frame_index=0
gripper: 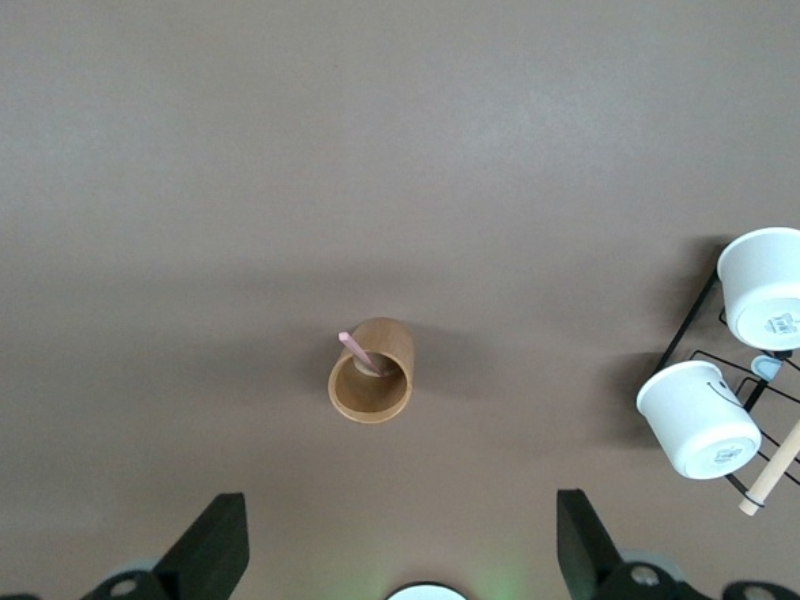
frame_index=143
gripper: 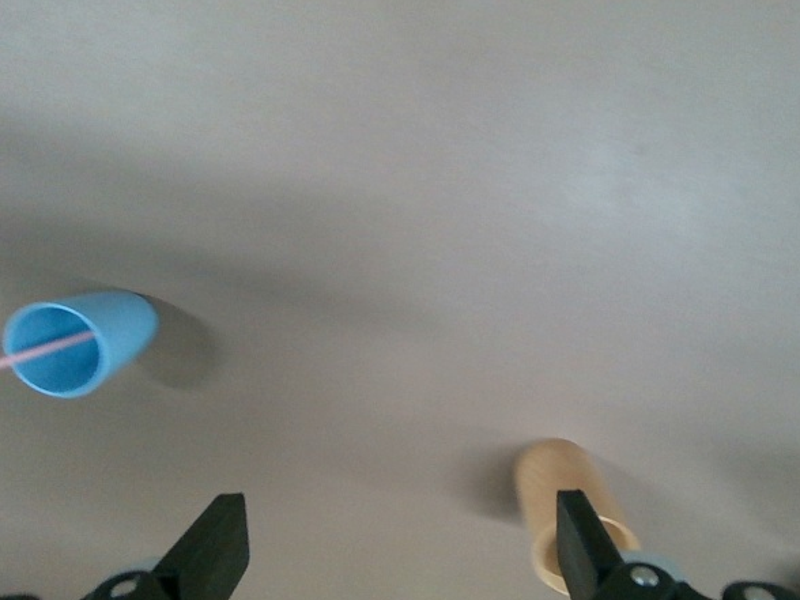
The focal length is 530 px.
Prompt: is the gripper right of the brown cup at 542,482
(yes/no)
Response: no

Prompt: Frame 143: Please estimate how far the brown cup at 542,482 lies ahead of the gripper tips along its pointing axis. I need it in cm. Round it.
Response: ~30 cm

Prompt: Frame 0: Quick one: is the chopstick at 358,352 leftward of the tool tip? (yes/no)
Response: yes

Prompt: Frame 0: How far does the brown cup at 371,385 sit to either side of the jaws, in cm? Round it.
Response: left 6 cm

